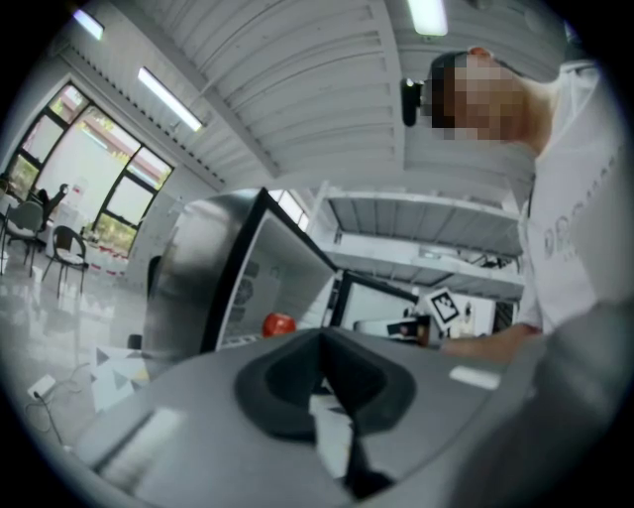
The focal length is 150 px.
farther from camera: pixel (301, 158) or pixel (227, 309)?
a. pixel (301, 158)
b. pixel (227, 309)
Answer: a
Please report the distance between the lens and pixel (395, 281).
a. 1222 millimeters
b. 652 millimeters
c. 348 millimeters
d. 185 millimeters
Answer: a
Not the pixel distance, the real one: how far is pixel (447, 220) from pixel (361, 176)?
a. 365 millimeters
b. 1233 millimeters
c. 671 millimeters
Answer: b
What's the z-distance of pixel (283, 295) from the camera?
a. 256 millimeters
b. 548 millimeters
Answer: b
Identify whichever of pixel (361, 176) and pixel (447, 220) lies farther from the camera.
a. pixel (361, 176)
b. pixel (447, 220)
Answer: a
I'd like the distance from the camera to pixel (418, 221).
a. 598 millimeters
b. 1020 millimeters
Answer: b
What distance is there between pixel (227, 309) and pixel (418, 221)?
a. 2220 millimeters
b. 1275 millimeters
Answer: b
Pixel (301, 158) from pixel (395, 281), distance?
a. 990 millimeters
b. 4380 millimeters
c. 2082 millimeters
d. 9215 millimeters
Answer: c
